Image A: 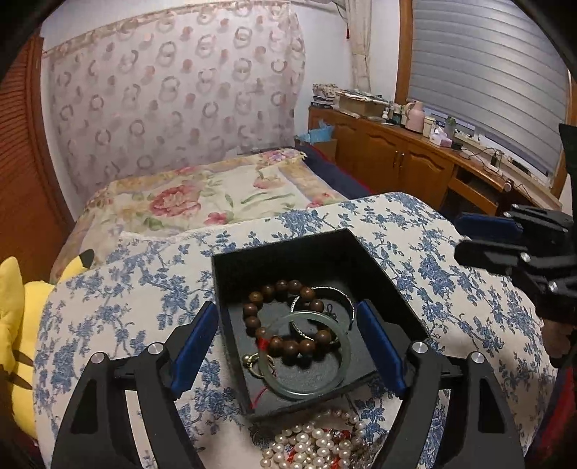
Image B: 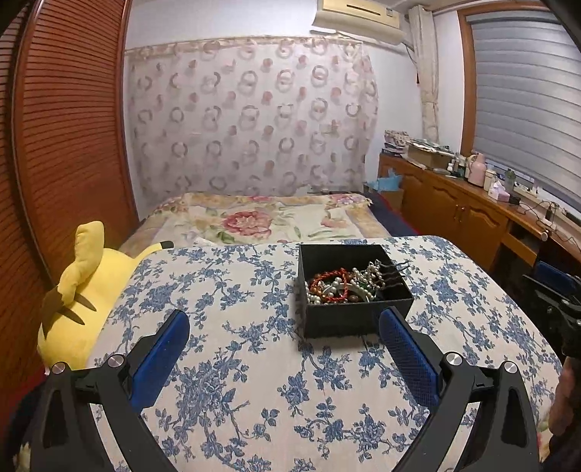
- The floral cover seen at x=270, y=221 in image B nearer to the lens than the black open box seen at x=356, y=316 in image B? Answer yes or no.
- no
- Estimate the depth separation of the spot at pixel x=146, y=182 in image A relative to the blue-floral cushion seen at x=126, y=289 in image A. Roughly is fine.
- 80 cm
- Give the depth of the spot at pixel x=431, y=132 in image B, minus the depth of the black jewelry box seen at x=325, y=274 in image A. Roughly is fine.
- 155 cm
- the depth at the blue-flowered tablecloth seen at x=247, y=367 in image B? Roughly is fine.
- 22 cm
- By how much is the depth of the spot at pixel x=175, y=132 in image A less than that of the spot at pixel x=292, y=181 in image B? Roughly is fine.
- 69 cm
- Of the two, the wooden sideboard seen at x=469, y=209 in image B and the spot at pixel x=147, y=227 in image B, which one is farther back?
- the wooden sideboard seen at x=469, y=209 in image B
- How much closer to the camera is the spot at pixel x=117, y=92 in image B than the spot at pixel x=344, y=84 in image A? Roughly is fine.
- 98 cm
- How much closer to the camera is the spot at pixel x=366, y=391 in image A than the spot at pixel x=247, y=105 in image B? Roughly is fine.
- 166 cm
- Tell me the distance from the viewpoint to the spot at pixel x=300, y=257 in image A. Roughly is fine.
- 20 cm
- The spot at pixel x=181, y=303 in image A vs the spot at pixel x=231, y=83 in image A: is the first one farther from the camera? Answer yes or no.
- no
